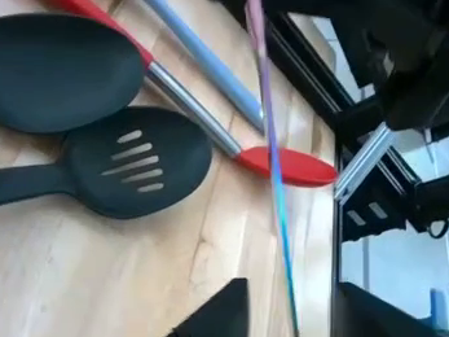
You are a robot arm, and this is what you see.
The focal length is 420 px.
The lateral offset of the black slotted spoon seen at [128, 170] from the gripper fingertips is 90mm left.
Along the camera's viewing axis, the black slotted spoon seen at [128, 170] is 264mm out.
